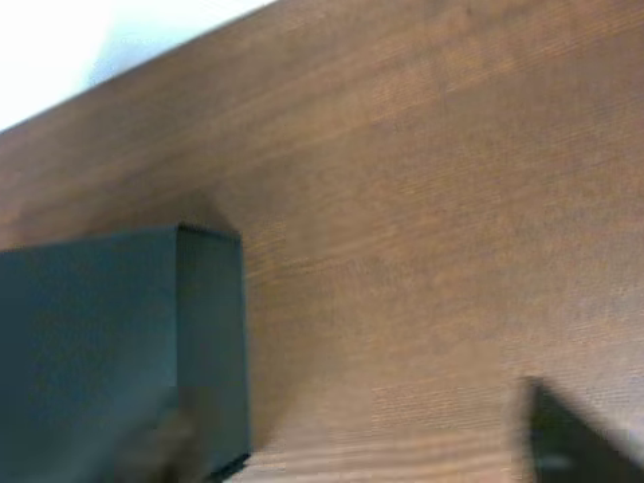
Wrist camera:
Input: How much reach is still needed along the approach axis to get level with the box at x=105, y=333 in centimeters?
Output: 17.2 centimeters
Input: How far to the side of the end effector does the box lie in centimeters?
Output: Left: 18.3 centimeters
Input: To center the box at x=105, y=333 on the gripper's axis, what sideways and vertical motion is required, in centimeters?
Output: Left: 18.3 centimeters, then down: 11.2 centimeters
